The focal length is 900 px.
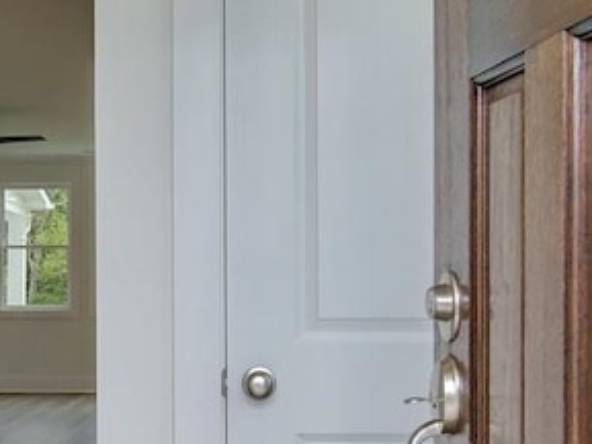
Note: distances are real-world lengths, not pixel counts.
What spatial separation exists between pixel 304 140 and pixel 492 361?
44.2 inches

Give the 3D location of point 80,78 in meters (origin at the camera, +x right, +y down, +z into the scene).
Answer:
(-1.66, -1.11, 6.92)

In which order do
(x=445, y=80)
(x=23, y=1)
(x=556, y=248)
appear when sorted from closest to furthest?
(x=556, y=248)
(x=445, y=80)
(x=23, y=1)

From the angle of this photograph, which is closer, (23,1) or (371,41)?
(371,41)

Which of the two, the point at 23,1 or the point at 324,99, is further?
the point at 23,1

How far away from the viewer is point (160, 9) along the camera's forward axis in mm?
1892

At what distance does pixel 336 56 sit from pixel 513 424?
4.09ft

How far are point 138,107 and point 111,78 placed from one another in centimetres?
8

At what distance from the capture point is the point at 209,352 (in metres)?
1.80

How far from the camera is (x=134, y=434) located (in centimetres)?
182

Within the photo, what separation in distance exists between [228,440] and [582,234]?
1.28 meters

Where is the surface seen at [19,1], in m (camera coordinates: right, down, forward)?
(-1.56, -1.25, 5.06)

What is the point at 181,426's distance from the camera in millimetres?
1793

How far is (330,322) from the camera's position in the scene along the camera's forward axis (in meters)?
1.82

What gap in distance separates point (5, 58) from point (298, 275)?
5.06m

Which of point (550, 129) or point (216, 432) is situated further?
point (216, 432)

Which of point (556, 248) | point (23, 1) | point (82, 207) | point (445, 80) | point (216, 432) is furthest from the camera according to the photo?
point (82, 207)

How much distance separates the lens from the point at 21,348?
1029 centimetres

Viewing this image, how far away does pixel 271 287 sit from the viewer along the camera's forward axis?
1.81 metres

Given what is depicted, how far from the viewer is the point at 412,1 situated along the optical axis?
1890 millimetres

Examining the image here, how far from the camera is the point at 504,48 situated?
2.52ft

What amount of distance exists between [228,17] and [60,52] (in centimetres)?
460

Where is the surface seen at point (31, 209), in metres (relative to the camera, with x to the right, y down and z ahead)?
(-3.13, -0.16, 10.47)
